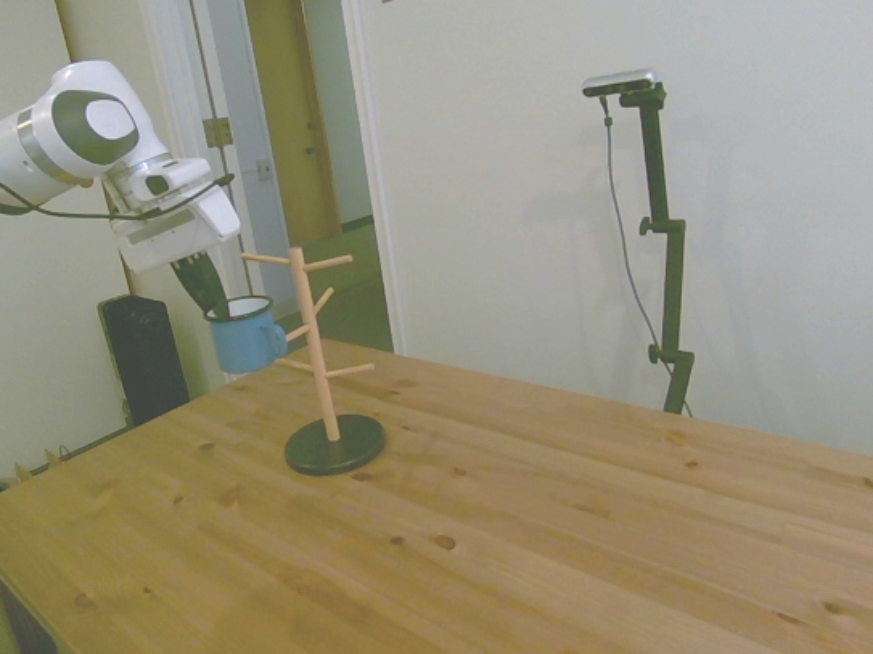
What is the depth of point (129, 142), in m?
0.720
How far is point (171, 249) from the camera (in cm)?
81.2
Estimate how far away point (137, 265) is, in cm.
85.5
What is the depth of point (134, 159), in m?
0.758
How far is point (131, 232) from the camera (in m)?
0.835
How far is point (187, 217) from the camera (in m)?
0.778
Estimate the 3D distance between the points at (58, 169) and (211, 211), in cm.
16.2
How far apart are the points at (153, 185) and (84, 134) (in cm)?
10.4
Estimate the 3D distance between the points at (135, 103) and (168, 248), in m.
0.181
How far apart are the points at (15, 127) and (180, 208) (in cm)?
18.7
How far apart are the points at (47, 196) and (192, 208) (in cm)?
15.4
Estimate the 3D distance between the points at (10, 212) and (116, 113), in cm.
16.9
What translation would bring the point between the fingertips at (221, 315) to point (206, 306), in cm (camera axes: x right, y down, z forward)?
-1.5, -1.4, -1.3
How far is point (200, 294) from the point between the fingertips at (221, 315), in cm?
4.0
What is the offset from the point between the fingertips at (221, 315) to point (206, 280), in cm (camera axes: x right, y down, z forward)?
-1.0, -4.8, -2.9
